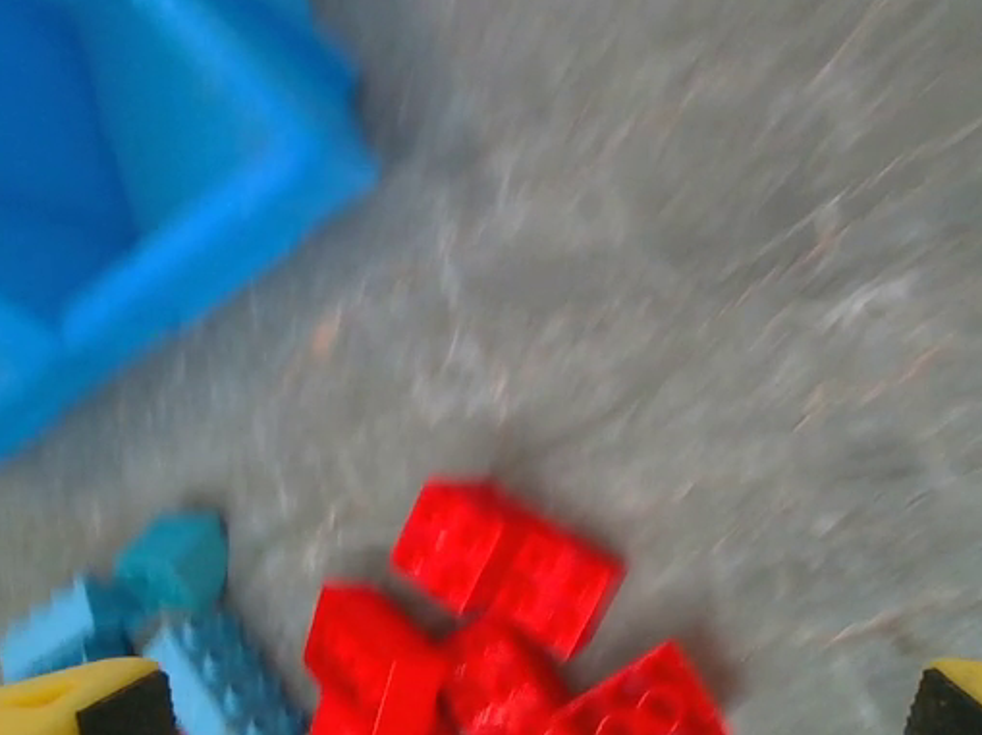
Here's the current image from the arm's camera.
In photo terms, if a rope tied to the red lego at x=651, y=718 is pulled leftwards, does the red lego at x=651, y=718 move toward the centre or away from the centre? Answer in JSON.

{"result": "toward the centre"}

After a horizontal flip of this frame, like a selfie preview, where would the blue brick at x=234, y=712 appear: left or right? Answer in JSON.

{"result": "right"}

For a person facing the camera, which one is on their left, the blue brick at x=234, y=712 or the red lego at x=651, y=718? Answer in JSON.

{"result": "the red lego"}

